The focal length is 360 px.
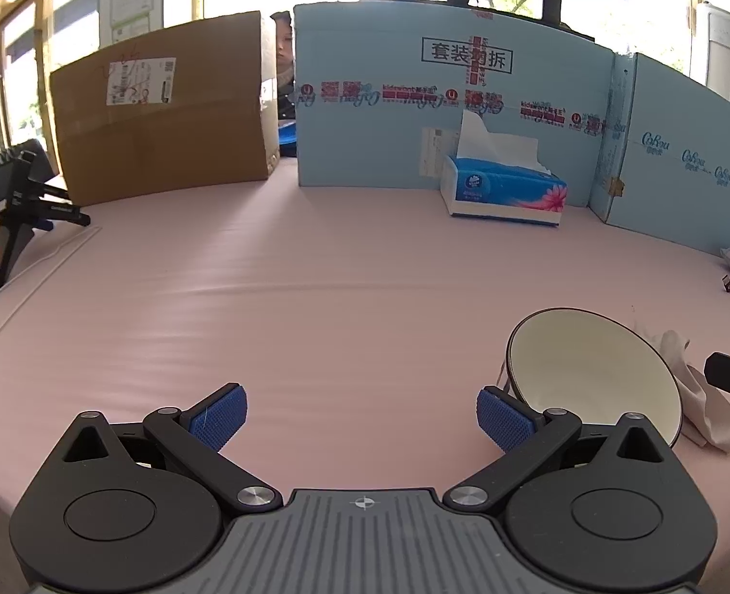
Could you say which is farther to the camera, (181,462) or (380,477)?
(380,477)

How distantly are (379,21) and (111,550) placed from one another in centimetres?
53.2

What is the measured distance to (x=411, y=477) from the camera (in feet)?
0.552

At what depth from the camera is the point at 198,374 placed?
22.1 centimetres

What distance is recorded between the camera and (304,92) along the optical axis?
0.433m

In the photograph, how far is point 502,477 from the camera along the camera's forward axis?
0.064 metres

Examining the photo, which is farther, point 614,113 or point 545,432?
point 614,113

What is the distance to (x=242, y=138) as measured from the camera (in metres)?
0.498

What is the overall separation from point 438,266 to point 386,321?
0.096m

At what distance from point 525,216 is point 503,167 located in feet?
0.223

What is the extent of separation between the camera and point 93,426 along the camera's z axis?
0.240 ft

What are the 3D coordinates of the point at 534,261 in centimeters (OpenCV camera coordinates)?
(17.8, -3.8, 34.8)

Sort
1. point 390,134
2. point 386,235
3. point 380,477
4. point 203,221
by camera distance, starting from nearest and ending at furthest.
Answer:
point 380,477 < point 386,235 < point 203,221 < point 390,134

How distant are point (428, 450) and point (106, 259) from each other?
15.84 inches

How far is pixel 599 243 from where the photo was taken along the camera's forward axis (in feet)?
1.313

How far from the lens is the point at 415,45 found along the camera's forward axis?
15.50 inches

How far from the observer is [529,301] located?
0.959 feet

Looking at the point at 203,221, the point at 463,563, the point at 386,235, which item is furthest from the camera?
the point at 203,221

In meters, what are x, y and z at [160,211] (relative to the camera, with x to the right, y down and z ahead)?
(-0.299, -0.128, 0.458)

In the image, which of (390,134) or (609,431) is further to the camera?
(390,134)

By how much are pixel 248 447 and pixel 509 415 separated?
0.460 feet

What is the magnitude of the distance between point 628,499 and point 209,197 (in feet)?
1.824

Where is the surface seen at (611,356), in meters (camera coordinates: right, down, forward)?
(0.152, 0.036, 0.183)
